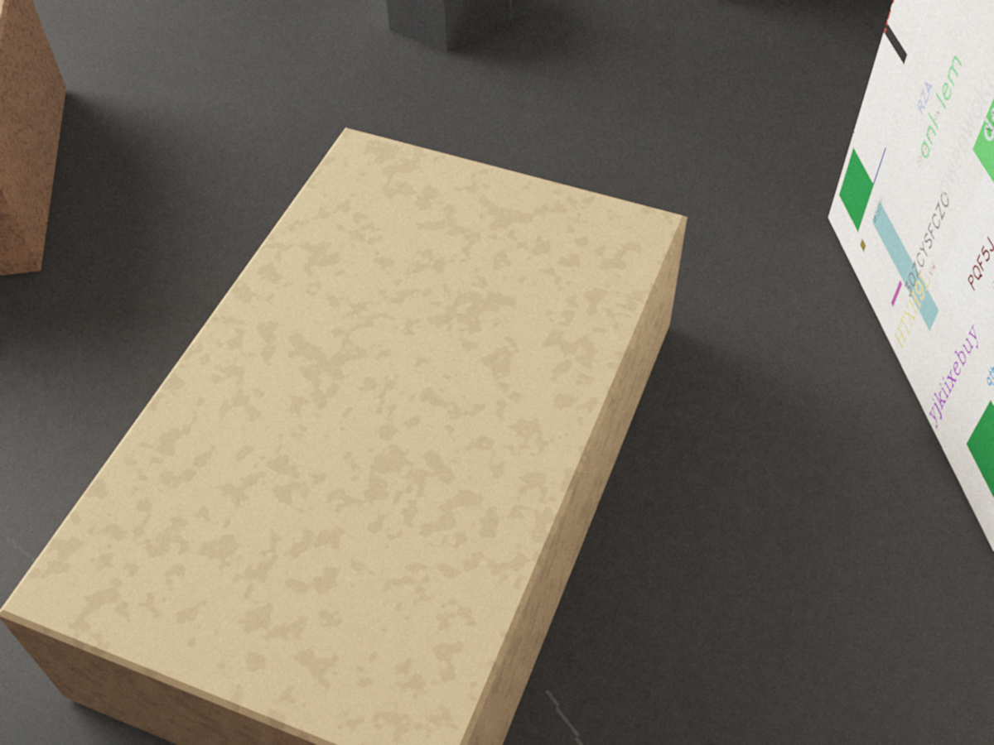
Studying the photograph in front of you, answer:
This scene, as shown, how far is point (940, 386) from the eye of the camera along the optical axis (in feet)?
0.712

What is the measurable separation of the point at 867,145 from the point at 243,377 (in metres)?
0.133

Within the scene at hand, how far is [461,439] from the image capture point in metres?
0.184

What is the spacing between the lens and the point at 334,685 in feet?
0.522

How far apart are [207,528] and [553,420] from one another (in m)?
0.057

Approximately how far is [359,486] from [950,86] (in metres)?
0.122

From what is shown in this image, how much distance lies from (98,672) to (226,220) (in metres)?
0.121

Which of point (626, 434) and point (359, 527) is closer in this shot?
point (359, 527)

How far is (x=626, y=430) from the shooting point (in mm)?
222

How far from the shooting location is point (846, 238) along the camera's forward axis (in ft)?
0.819

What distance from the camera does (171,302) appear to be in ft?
0.809

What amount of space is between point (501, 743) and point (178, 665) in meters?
0.055

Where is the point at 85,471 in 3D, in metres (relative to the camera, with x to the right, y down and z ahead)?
(-0.079, 0.019, 0.220)

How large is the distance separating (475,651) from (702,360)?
0.095 meters

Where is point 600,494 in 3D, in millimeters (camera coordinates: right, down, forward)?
(19, 23, 212)

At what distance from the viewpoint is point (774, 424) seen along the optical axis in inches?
8.85

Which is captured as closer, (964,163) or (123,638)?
(123,638)

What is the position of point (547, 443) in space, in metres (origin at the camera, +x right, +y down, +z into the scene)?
(0.008, 0.011, 0.183)

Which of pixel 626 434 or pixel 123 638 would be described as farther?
pixel 626 434

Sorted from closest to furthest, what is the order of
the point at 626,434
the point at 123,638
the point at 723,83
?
the point at 123,638
the point at 626,434
the point at 723,83

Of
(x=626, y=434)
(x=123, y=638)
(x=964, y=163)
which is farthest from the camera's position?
(x=626, y=434)

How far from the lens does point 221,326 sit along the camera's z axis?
19.9 centimetres

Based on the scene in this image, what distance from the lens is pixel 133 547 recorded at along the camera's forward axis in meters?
0.173
